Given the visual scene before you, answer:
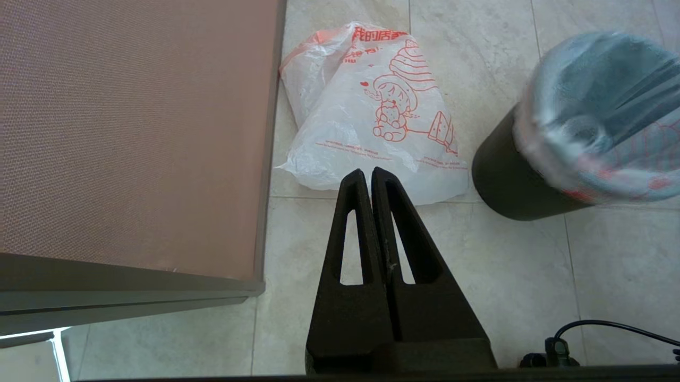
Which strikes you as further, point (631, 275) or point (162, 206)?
point (631, 275)

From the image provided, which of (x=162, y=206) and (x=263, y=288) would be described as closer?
(x=162, y=206)

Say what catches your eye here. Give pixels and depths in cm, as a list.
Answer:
- bin (510, 181): 59.1 cm

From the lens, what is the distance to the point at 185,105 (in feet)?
1.070

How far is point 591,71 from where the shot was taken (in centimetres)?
55.4

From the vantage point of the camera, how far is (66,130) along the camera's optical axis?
192 millimetres

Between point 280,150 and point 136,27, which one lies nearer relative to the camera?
point 136,27

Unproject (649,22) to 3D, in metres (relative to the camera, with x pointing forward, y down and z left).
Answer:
(0.860, -0.427, -0.770)

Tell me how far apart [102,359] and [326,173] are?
529 mm

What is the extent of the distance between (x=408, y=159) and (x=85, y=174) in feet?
1.627

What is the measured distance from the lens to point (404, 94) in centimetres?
67.4

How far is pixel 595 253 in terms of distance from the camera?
0.690m

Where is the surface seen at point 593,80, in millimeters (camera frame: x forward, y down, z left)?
(561, -184, -413)

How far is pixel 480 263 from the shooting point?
26.83 inches

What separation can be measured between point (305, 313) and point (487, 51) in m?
0.742

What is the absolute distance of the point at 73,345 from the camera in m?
0.627

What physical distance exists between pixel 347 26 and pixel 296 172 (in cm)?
43.7

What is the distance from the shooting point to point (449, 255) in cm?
68.4
